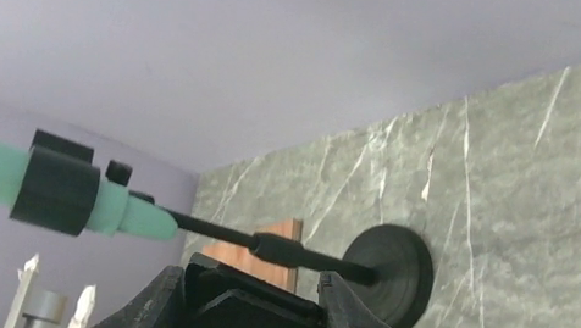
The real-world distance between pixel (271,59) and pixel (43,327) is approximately 0.352 m.
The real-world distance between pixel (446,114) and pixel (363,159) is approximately 0.109 m.
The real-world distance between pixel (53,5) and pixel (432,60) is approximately 0.354 m.
